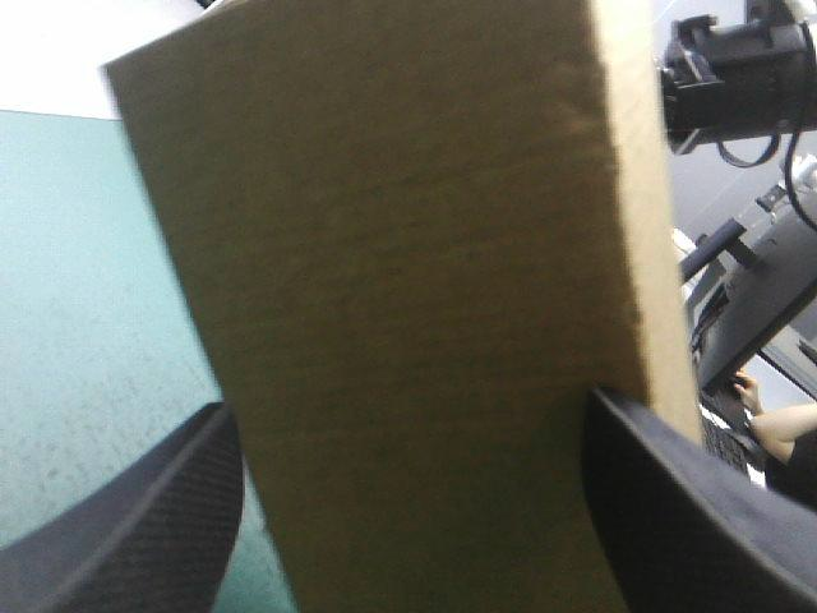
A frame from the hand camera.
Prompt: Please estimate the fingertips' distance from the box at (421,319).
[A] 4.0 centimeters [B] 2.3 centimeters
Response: B

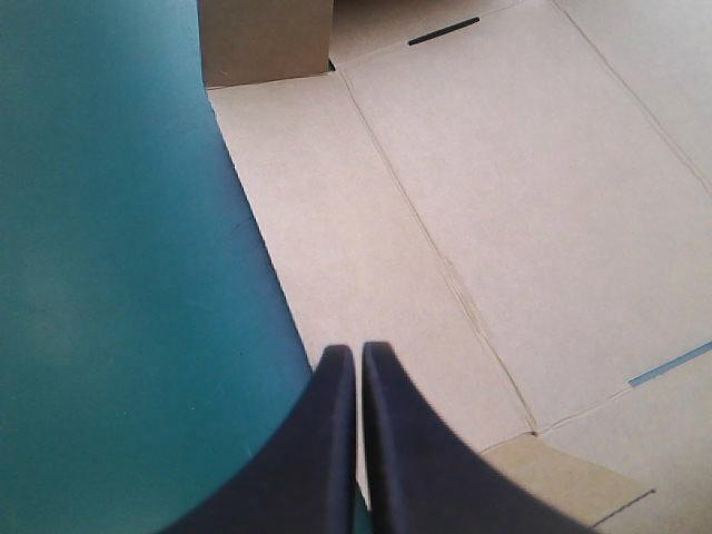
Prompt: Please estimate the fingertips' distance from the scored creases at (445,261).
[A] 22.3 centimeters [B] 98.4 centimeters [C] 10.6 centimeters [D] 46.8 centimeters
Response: A

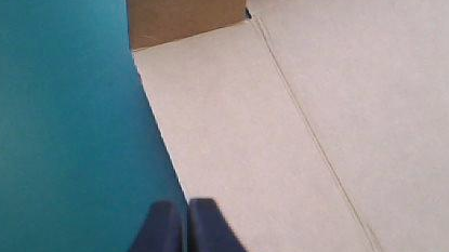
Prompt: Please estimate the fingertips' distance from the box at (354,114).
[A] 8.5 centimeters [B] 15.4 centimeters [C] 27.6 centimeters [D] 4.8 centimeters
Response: C

